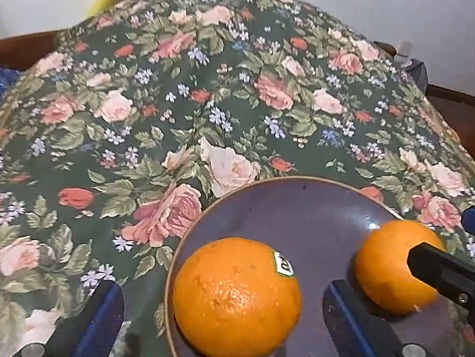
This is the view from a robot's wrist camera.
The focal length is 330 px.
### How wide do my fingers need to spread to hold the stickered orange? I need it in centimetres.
6.3 centimeters

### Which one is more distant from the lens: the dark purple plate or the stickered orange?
the dark purple plate

